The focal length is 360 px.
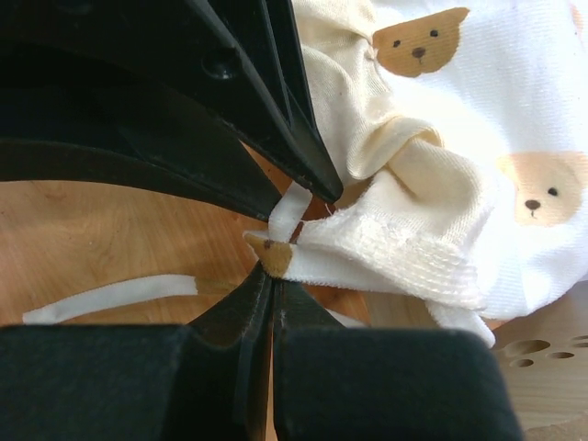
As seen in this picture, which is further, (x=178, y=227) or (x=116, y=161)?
(x=178, y=227)

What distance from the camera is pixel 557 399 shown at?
0.422 feet

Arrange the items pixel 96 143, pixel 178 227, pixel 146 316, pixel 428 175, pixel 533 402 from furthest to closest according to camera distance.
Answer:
pixel 178 227
pixel 146 316
pixel 533 402
pixel 428 175
pixel 96 143

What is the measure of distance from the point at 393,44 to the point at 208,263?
0.154m

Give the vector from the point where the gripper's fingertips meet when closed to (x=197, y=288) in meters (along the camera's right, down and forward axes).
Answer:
(-0.048, 0.021, 0.057)

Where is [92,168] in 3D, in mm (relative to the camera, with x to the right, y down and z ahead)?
(-54, -13, 95)

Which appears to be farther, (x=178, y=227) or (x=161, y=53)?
(x=178, y=227)

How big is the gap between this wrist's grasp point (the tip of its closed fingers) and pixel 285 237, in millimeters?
24

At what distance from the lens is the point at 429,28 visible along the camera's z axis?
0.481ft

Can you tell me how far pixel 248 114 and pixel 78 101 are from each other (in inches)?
1.67

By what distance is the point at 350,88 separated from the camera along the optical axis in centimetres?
14.6

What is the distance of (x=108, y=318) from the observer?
17.9 centimetres

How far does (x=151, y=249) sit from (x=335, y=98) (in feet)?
0.429

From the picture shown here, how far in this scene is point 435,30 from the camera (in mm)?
146

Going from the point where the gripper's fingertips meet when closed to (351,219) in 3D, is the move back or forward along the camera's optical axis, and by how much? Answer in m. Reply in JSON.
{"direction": "back", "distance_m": 0.052}

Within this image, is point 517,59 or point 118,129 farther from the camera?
point 517,59

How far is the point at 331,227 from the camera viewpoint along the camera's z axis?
3.90 inches

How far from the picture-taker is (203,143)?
122 millimetres

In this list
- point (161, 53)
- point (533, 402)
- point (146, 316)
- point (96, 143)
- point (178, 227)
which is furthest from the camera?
point (178, 227)

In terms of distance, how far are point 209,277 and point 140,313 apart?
0.044 meters

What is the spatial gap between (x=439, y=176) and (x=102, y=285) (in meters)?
0.167

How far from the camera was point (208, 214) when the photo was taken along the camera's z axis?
0.754 ft

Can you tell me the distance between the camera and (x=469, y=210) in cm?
9.1

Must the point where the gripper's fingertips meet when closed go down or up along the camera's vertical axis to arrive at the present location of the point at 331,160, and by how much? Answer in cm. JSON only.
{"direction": "up", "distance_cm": 4.2}

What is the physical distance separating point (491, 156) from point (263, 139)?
0.100 m

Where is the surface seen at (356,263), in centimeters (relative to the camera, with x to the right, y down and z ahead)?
(1.9, 1.3, 10.1)

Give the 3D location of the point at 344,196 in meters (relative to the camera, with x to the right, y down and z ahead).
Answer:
(0.021, -0.009, 0.144)
